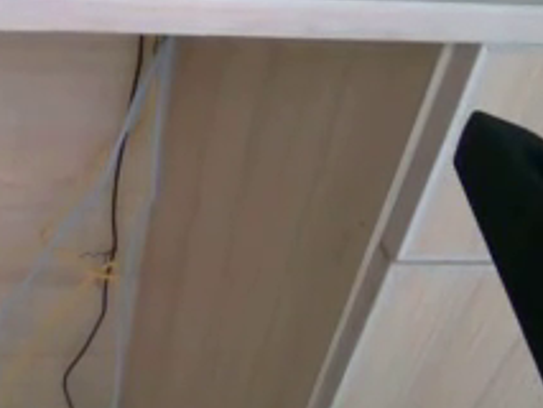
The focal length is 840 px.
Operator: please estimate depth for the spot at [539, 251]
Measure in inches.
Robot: I'd estimate 4.8 in.
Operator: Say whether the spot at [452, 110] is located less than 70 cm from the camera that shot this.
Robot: Yes
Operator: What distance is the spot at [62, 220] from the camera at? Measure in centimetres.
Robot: Roughly 100.3 cm from the viewpoint.
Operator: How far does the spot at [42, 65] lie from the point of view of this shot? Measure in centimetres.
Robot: About 86.0 cm from the camera.
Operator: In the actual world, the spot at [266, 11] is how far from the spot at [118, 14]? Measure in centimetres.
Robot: I'd say 6.5 cm.
